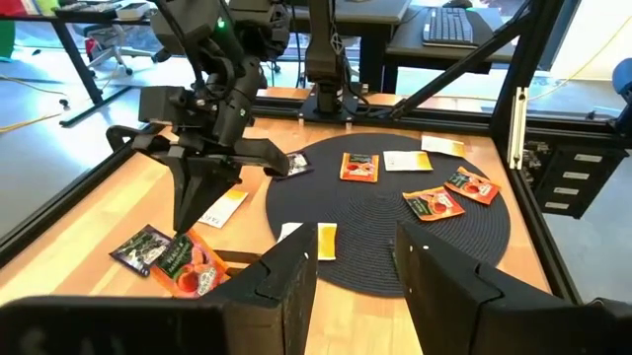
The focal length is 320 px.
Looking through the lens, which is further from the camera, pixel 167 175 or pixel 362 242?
pixel 167 175

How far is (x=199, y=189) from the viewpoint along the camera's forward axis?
326 millimetres

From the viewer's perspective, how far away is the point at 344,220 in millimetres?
491

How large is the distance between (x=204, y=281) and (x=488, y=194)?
1.471ft

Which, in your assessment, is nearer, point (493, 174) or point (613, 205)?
point (493, 174)

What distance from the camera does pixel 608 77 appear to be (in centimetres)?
255.4

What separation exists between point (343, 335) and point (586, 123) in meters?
0.683

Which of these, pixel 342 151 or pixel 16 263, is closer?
pixel 16 263

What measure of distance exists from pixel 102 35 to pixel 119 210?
4103mm

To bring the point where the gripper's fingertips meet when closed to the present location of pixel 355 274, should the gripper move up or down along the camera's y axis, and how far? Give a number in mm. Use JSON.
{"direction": "down", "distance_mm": 103}

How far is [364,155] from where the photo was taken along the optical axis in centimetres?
62.7

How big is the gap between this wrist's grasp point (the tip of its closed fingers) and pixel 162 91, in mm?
259

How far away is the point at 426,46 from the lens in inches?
37.57

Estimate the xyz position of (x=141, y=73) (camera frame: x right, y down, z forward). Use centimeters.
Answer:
(-204.9, -124.2, 366.6)

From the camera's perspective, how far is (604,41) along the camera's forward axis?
248.6 centimetres

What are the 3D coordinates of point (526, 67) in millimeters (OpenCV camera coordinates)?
(379, -206, 576)

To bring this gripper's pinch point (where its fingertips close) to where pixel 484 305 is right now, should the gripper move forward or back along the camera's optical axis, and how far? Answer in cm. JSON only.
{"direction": "back", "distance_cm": 5.3}

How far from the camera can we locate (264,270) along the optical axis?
70 millimetres

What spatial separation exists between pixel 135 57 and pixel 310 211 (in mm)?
4394

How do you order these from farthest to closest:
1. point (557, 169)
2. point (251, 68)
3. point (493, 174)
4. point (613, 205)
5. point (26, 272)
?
point (613, 205) > point (557, 169) > point (493, 174) > point (26, 272) > point (251, 68)

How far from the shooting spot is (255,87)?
1.216 ft

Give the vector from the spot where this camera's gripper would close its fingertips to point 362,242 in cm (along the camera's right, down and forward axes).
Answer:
(5.3, 6.9, 34.7)

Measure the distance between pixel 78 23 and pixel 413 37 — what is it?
7.474 ft

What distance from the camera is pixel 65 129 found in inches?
107.26

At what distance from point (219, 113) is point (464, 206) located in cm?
39.7

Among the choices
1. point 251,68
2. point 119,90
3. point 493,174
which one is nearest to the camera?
point 251,68

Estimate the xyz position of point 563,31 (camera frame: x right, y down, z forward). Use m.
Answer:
(2.124, -1.301, 2.743)
